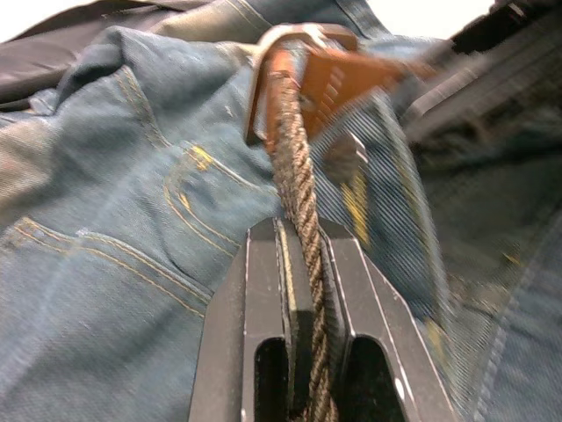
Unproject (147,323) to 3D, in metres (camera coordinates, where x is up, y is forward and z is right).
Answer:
(-0.046, 0.139, -0.054)

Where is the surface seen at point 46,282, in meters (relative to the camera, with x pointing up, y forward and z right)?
(-0.032, 0.149, -0.101)

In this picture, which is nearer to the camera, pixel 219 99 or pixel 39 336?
pixel 39 336

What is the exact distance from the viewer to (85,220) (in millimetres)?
173

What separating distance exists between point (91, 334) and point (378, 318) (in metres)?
0.12

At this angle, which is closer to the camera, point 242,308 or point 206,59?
point 242,308

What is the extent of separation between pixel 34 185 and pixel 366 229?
0.548ft

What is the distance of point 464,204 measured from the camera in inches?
6.63

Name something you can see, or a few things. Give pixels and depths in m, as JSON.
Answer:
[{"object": "buckle", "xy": [290, 53], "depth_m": 0.104}]

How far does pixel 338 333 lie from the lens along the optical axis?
61 millimetres

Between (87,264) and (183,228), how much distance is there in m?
0.04

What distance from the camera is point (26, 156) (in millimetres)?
171

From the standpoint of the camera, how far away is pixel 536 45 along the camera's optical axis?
10.0 cm

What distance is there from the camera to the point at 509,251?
5.98 inches

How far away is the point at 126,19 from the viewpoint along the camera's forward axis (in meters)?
0.30

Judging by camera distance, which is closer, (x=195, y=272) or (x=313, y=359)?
(x=313, y=359)

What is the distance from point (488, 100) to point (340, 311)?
8.3 centimetres

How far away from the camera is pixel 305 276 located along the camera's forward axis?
6.7 centimetres
